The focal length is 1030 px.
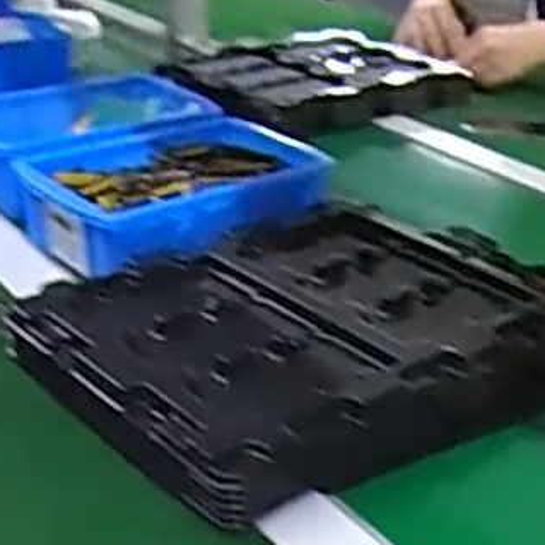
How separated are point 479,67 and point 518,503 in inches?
26.43

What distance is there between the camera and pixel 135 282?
24.97 inches

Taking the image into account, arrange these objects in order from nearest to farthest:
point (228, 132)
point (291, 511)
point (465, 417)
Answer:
point (291, 511) < point (465, 417) < point (228, 132)

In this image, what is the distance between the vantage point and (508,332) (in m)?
0.552

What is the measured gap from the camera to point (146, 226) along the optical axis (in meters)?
0.671

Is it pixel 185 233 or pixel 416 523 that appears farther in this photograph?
pixel 185 233

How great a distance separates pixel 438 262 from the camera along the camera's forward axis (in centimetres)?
64.7

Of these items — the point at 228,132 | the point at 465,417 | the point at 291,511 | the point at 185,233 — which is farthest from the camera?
the point at 228,132

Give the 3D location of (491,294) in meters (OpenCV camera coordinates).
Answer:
(0.134, 0.014, 0.624)

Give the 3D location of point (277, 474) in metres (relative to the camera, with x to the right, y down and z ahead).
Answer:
(0.002, 0.099, 0.497)

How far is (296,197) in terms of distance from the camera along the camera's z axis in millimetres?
741

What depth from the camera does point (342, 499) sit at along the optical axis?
20.02 inches

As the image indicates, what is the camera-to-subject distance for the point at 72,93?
84.5cm

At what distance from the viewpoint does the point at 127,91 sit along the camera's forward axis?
858mm

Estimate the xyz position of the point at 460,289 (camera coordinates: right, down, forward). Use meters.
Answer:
(0.115, 0.010, 0.626)

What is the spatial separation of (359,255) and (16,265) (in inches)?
14.74

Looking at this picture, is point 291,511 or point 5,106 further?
point 5,106

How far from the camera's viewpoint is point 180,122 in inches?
31.95

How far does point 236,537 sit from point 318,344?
14.1cm

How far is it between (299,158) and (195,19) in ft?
1.791

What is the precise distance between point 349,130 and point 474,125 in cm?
13.6

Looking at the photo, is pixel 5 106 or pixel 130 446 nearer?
pixel 130 446

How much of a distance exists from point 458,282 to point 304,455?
0.597ft
